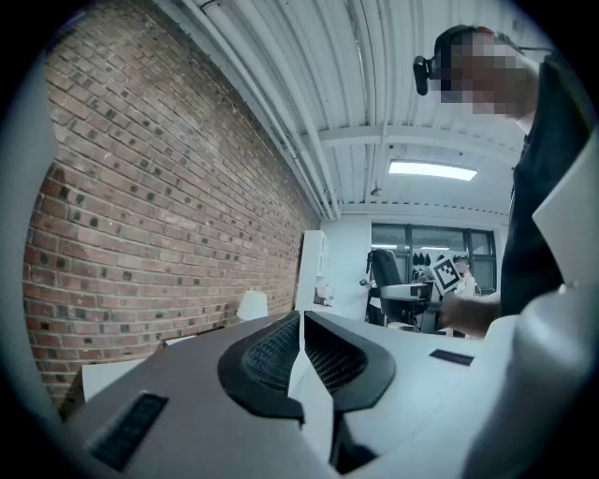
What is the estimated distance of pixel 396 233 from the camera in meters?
2.97

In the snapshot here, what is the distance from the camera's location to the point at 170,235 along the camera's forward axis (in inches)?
21.81

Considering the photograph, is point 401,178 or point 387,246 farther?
point 387,246

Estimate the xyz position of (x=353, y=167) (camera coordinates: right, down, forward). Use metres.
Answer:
(0.871, -1.145, 2.052)

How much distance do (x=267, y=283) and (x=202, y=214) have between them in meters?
0.90

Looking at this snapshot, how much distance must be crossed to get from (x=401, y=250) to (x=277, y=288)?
2.89 metres

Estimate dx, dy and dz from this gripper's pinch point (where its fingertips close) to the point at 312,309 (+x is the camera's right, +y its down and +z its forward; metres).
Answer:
(0.169, 0.911, 1.696)

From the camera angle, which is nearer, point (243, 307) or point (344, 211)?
point (243, 307)

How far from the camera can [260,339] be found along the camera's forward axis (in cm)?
6.9

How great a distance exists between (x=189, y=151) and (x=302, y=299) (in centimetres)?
196.8

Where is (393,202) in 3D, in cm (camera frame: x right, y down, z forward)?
(212.4, -82.0, 278.4)

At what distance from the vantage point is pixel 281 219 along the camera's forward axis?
5.205 ft

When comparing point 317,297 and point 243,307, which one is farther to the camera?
point 317,297

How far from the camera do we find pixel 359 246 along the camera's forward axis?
9.269 feet

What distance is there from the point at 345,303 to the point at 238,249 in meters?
2.38

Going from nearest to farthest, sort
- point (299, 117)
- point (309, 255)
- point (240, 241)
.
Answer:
point (240, 241) → point (299, 117) → point (309, 255)

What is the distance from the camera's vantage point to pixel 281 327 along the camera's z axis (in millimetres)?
85

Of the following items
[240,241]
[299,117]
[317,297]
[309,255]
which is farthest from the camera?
[317,297]

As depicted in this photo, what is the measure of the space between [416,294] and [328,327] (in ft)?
0.87

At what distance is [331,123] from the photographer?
1380 millimetres

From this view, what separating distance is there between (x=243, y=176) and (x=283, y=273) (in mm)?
1152

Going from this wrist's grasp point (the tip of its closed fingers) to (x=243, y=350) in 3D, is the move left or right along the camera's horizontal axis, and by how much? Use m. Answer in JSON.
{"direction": "left", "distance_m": 0.036}

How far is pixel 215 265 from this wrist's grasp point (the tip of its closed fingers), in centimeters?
89.4

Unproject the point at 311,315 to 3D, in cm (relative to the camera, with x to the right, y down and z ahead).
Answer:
(0.9, 6.0, 10.1)

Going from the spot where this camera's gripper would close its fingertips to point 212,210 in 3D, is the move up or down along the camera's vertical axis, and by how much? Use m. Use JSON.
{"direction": "up", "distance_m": 0.226}

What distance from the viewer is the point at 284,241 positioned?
5.480 feet

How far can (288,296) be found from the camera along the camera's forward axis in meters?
1.83
